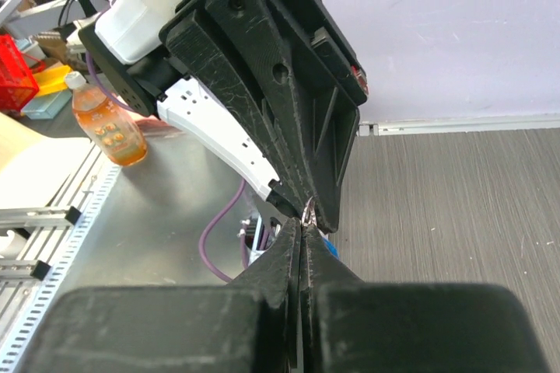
Which has more distance from the camera: the red crate or the orange bottle? Answer: the red crate
Before the grasp: does the orange bottle fit within a 0.046 meters grip aperture? True or false? Answer: false
Give me the direct distance from the orange bottle at (106, 120) to the red crate at (6, 74). Round it. Answer: 2.4 meters
